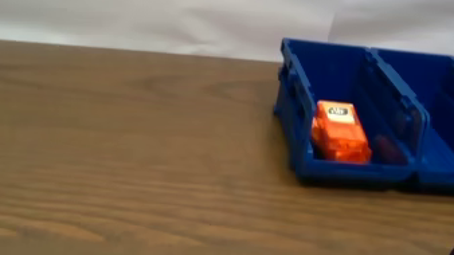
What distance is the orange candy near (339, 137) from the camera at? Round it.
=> 15 in
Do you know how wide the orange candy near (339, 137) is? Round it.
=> 2 in
